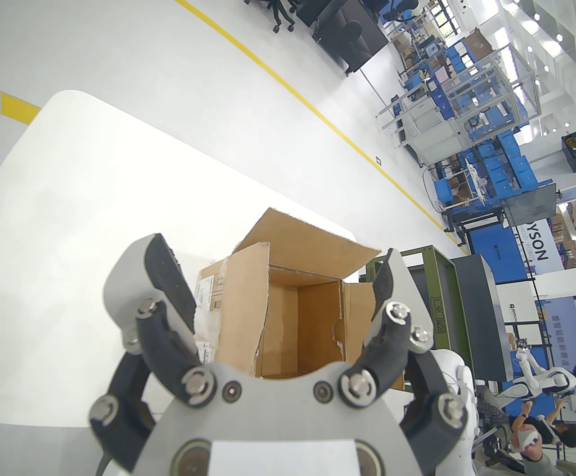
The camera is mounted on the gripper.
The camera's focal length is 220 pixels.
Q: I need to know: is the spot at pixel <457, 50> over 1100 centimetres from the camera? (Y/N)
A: N
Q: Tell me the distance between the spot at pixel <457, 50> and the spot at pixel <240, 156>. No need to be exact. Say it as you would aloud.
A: Seven hundred ten centimetres
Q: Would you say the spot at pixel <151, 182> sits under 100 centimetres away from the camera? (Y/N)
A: Y
